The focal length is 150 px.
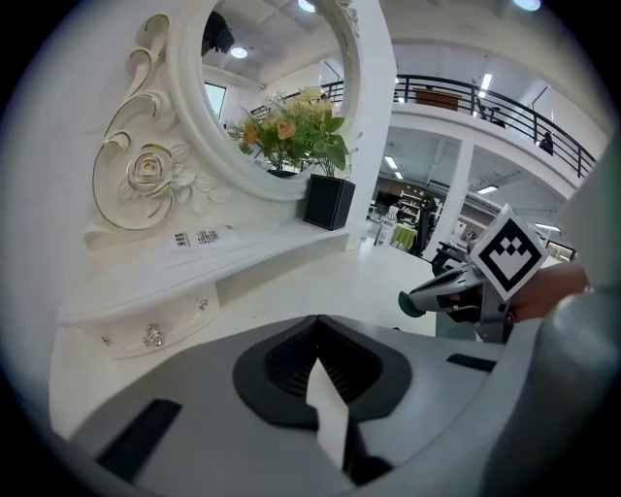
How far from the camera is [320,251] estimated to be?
1.443 feet

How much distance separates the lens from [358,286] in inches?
12.36

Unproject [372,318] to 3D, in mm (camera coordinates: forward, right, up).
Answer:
(233, 106, -127)

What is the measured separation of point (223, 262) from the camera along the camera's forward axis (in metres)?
0.151

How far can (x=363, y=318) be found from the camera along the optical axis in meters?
0.230

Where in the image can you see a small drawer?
(155, 335)

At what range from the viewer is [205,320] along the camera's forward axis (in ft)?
0.504

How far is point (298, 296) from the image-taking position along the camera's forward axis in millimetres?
254

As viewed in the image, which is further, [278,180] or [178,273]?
[278,180]

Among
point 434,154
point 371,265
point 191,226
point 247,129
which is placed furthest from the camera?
point 434,154

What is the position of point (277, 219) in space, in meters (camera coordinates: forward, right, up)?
(0.337, -0.082, 0.064)

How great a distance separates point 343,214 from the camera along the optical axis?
0.353 metres

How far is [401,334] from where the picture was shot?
72 millimetres

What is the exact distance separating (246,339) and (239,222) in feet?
0.784

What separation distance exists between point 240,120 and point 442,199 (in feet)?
18.126

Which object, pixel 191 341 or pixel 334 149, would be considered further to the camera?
pixel 334 149

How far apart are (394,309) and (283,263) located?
26.2 centimetres

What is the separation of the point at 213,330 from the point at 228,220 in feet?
0.597
